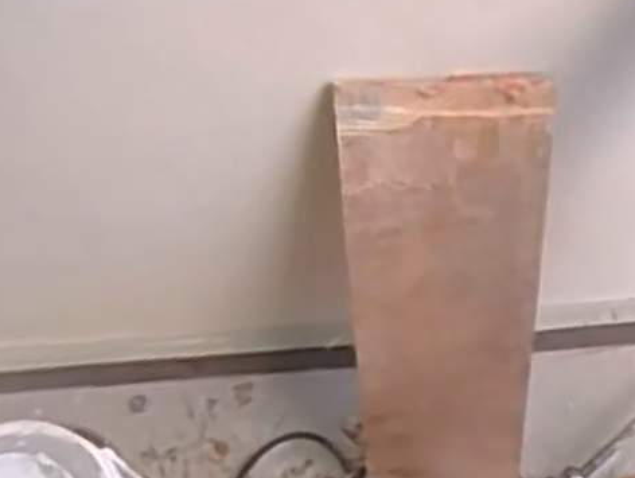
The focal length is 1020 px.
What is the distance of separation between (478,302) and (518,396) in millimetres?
130

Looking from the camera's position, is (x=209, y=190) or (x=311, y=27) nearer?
(x=311, y=27)

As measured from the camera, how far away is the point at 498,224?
688 millimetres

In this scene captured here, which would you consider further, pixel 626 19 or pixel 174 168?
pixel 174 168

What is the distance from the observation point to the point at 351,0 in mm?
572

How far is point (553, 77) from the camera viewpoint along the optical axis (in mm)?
636

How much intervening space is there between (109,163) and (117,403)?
381mm

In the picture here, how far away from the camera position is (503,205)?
2.216 ft

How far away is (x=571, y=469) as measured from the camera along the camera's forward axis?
35.80 inches

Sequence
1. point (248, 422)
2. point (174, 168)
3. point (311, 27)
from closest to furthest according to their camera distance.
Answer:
point (311, 27) < point (174, 168) < point (248, 422)

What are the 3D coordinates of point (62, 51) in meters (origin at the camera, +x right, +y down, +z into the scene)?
(-0.143, -0.107, 0.624)

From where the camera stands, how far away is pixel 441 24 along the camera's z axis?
59.6 cm

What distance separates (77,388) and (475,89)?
600 mm

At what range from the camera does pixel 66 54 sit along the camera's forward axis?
0.627 metres

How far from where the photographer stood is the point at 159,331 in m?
1.000

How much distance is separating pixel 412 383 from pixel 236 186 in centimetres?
20.8

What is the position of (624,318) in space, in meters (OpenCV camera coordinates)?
(0.298, 0.077, 0.960)

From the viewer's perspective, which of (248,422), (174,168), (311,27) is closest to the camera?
(311,27)

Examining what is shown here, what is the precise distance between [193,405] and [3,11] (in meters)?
0.531

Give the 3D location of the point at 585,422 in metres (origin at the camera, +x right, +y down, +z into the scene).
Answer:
(0.262, 0.180, 0.971)

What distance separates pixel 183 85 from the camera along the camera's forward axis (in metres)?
0.651

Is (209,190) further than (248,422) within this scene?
No

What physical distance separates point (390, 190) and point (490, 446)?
0.303m
